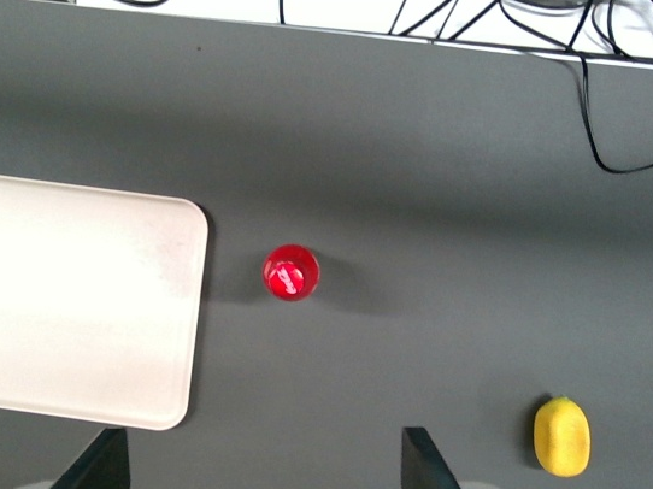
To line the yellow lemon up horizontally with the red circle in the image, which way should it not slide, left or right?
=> Right.
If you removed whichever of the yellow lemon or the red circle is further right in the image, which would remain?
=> The red circle.
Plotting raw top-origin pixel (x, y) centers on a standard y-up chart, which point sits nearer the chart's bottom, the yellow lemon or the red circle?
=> The red circle.
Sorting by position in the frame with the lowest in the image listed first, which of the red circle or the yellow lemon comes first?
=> The yellow lemon.
